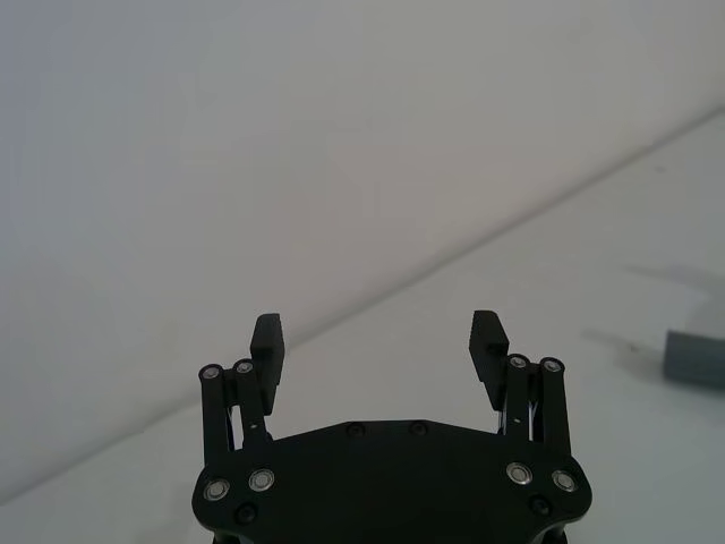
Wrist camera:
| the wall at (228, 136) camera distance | 11.7 inches. |
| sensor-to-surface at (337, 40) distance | 12.0 inches. |
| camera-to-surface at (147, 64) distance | 10.2 inches. |
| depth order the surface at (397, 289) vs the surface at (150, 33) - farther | The surface at (397, 289). |
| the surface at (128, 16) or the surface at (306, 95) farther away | The surface at (306, 95). |
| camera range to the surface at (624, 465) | 8.8 inches. |
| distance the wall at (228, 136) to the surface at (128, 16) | 3.3 inches. |
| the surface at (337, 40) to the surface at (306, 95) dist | 1.7 inches. |
